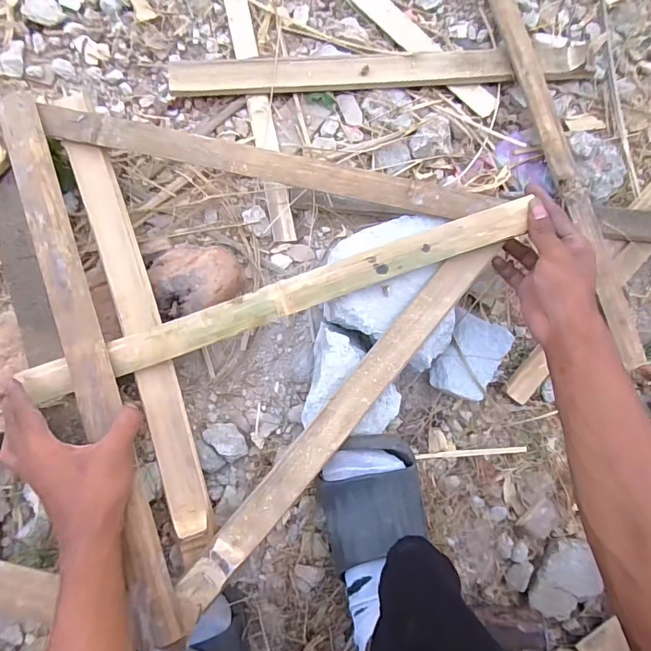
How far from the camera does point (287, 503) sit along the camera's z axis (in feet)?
1.285

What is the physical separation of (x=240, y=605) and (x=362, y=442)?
0.742 feet

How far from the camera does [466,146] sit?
52.9 centimetres

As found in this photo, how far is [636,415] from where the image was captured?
0.320 meters

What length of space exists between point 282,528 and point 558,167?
51.1 cm

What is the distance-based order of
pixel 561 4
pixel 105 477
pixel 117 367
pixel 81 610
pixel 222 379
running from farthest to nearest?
pixel 561 4 → pixel 222 379 → pixel 117 367 → pixel 105 477 → pixel 81 610

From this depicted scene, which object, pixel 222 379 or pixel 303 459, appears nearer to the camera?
pixel 303 459

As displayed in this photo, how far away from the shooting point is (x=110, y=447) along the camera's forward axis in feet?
1.152

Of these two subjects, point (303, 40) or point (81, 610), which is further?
point (303, 40)

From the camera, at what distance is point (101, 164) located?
436 millimetres

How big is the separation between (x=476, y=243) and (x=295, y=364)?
23.9 centimetres

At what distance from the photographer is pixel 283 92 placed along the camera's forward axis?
509 millimetres

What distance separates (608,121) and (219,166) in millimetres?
480

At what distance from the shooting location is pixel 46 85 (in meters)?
0.506

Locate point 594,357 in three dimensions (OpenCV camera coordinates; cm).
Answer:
(21.7, 2.6, 35.1)

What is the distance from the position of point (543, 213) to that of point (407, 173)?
0.587ft

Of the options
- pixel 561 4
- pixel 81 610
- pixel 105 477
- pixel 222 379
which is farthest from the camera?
pixel 561 4

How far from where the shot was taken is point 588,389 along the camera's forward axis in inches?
13.68

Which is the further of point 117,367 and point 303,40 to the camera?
point 303,40

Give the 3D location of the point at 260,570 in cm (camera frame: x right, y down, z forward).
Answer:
(-6.9, 26.0, 46.3)

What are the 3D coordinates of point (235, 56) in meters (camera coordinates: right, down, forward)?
(-0.105, -0.315, 0.509)

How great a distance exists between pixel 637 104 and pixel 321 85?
39.4 cm

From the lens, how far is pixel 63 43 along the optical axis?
503 mm
